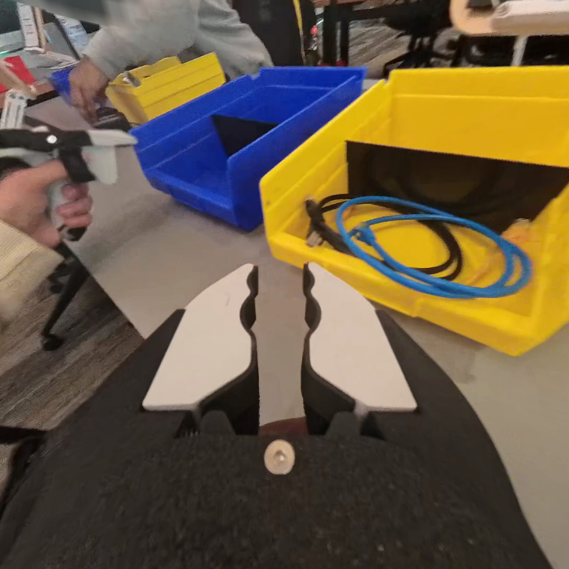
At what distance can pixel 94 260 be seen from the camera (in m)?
0.342

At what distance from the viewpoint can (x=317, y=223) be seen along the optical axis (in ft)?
0.765

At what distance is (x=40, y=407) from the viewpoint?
0.948m

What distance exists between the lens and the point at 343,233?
209 mm

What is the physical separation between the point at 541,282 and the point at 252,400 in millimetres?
208

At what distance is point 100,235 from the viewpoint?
379 mm

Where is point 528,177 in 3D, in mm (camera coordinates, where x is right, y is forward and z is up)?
(206, 212, 91)

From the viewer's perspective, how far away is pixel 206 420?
5.8cm

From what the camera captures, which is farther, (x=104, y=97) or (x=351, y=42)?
(x=351, y=42)

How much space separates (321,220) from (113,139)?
0.276 metres

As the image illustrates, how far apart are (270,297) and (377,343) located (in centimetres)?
18.4

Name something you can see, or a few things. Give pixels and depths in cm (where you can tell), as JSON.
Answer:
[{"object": "blue cord", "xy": [435, 248]}, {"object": "black cord", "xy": [326, 232]}, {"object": "yellow bin", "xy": [323, 168], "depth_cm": 26.7}]

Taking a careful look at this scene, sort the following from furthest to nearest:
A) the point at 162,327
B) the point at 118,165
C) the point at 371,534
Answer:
the point at 118,165, the point at 162,327, the point at 371,534

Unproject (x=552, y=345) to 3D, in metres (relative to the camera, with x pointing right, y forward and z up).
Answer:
(0.205, 0.191, -0.046)

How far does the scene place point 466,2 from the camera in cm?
33.5

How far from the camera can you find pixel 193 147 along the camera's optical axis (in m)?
0.413

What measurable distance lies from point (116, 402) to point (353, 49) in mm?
5045

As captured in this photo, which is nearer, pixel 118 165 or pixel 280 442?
pixel 280 442
